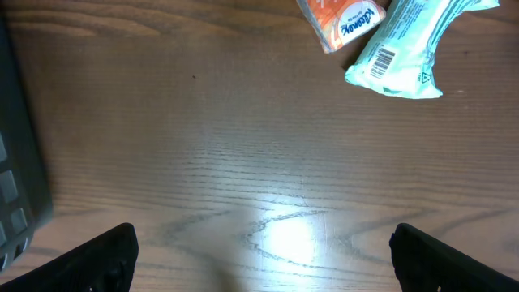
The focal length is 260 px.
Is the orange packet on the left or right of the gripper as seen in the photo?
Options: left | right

right

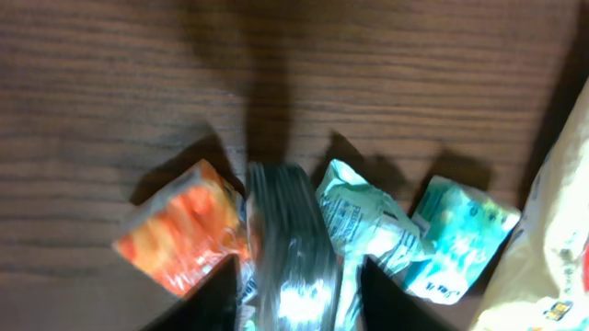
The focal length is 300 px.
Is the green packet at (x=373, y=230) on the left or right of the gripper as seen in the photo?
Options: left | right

right

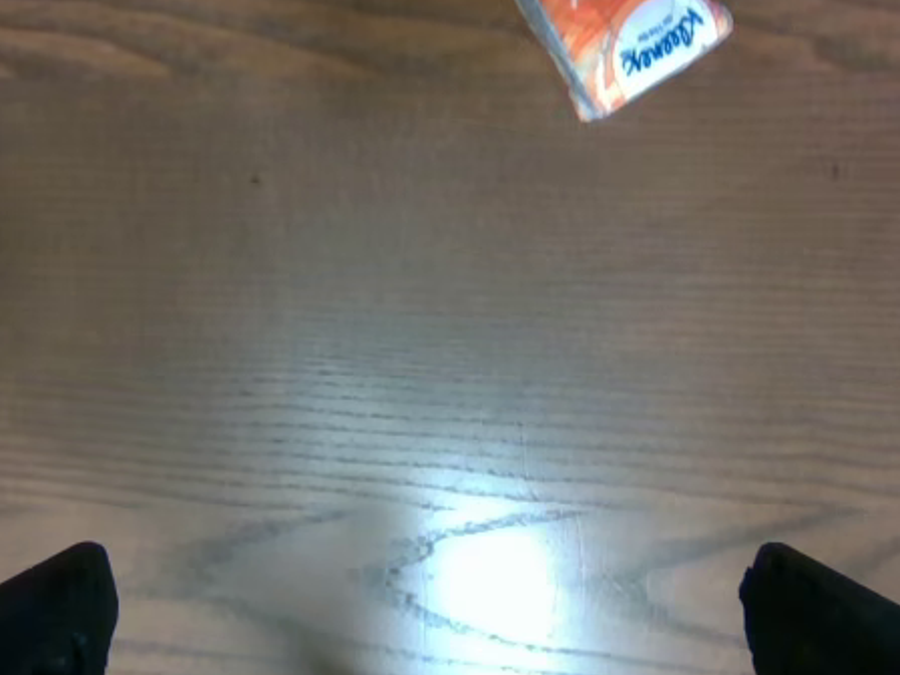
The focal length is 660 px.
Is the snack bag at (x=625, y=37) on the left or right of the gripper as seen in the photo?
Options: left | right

right

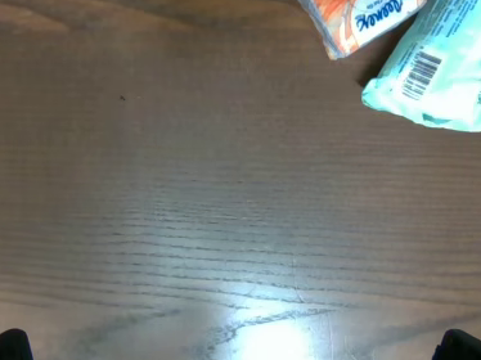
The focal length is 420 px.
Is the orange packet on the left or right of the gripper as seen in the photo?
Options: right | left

right

